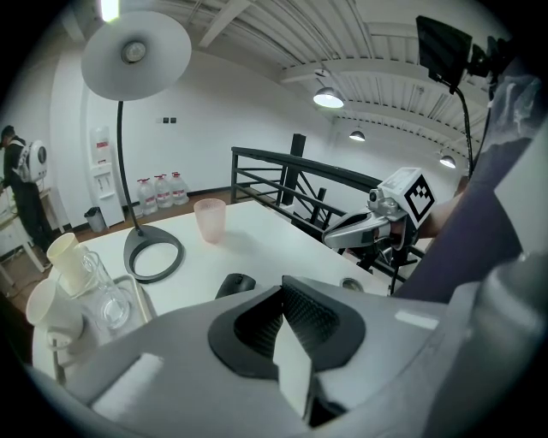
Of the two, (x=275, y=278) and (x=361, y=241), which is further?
(x=275, y=278)

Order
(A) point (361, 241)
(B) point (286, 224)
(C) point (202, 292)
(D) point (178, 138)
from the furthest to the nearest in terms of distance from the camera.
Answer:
(D) point (178, 138)
(B) point (286, 224)
(C) point (202, 292)
(A) point (361, 241)

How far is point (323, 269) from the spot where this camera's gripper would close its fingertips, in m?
0.242

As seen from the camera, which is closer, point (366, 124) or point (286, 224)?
point (286, 224)

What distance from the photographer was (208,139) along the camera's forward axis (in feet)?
6.569

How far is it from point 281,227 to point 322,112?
530.7cm

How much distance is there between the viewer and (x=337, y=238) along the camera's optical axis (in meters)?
0.190

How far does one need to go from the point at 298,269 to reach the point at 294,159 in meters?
0.701

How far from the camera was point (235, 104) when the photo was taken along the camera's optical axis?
1990 mm

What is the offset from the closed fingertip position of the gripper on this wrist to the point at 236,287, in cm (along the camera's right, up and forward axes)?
(-7.6, -6.7, 8.8)

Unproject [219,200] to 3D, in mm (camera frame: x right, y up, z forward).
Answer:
(-154, 44, 331)

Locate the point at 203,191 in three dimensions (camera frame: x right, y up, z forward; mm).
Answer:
(-1455, 511, 2345)

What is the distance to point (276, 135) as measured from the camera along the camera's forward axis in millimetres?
2945

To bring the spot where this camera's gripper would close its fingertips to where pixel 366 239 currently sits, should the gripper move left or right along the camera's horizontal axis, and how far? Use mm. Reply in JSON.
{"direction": "right", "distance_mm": 129}

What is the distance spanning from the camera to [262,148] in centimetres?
287.4

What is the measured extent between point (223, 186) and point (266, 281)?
2.792m

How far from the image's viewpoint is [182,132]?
1.623m

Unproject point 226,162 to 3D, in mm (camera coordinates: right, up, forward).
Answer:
(-1049, 1130, 2491)

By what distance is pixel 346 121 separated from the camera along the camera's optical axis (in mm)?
3786

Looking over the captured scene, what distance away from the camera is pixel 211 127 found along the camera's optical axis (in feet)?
6.298

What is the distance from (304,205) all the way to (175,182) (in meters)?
2.687

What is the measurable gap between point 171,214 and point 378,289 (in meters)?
2.365

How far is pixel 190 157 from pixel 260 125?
1672 millimetres

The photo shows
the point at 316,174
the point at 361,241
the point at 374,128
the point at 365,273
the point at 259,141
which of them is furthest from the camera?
the point at 374,128

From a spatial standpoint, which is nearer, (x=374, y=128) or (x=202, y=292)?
(x=202, y=292)

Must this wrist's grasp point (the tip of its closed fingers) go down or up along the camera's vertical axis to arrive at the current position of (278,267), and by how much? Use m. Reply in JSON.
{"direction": "down", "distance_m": 0.066}

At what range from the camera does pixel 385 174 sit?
341.2cm
